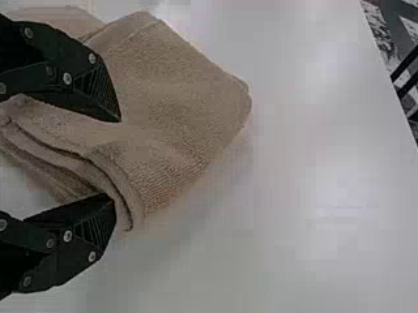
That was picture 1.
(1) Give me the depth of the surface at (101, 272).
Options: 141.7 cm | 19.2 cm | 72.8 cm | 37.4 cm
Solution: 19.2 cm
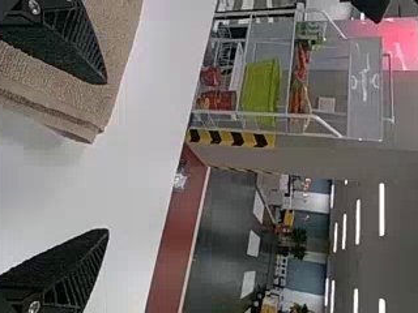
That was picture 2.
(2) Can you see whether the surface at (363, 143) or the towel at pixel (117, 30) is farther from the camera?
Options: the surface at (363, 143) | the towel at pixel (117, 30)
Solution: the surface at (363, 143)
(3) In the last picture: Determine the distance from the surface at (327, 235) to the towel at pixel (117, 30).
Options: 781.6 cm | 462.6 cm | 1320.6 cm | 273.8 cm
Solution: 1320.6 cm
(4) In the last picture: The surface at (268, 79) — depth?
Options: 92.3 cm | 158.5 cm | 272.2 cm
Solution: 158.5 cm
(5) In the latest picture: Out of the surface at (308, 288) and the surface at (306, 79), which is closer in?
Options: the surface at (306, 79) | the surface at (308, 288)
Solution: the surface at (306, 79)
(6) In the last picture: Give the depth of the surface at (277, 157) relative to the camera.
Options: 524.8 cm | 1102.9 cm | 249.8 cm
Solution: 249.8 cm
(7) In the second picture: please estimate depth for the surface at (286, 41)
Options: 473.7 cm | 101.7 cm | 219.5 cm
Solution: 219.5 cm
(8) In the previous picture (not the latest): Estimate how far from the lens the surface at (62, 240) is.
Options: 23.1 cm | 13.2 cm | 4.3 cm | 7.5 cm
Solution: 13.2 cm
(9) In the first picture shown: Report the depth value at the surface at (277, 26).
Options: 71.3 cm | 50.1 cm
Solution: 50.1 cm
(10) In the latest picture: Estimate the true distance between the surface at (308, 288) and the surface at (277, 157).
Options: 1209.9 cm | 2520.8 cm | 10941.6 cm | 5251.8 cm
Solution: 1209.9 cm
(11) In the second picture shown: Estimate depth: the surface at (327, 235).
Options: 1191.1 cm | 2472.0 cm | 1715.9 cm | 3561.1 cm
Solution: 1191.1 cm
